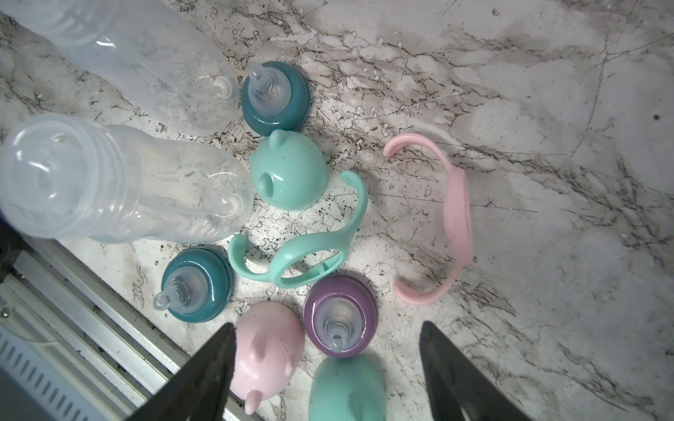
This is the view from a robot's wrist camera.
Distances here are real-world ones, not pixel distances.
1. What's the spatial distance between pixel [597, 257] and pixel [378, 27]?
About 27.8 centimetres.
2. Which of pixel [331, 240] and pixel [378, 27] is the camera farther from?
Pixel [378, 27].
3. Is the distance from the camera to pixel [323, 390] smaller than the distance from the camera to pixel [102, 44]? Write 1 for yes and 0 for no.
0
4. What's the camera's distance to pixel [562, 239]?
About 20.8 centimetres.
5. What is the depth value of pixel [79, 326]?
About 25.2 centimetres.
